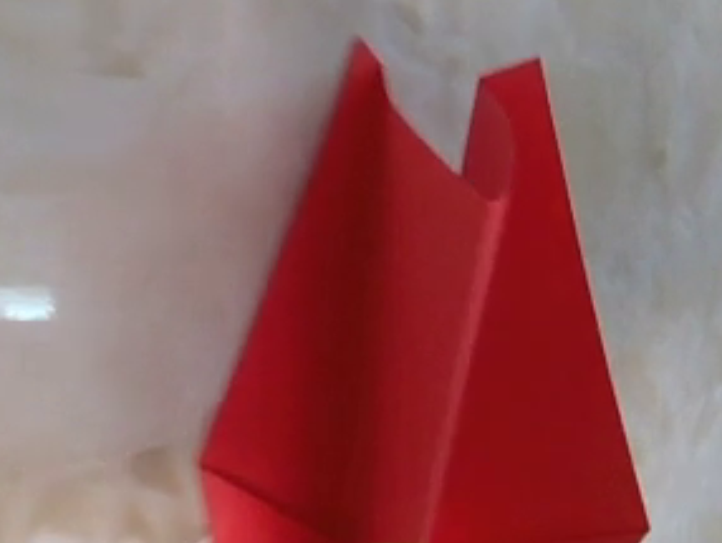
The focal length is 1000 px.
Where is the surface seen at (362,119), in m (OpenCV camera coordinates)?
(0.000, -0.032, 0.212)

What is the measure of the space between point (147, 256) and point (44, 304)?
0.075 ft

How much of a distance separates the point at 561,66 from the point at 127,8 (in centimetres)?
16.0

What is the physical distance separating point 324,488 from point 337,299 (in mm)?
40

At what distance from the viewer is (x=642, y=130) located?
340mm

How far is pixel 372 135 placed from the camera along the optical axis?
0.214m

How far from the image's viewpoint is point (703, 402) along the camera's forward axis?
16.12 inches

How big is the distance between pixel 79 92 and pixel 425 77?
0.332 ft

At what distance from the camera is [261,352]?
0.193 m

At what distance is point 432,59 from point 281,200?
6.2 cm

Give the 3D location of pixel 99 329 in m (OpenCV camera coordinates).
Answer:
(-0.043, 0.010, 0.160)

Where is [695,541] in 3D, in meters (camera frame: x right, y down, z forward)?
(0.125, 0.103, 0.413)

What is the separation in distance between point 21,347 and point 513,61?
163 millimetres

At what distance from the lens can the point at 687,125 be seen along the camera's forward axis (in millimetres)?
372

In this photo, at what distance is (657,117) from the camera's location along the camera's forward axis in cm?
34.9

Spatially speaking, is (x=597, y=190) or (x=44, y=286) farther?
(x=597, y=190)

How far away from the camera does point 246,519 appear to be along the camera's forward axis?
0.194m

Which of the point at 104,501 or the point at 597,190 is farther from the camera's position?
the point at 597,190

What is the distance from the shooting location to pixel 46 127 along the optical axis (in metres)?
0.148

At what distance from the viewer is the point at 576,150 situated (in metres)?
0.300
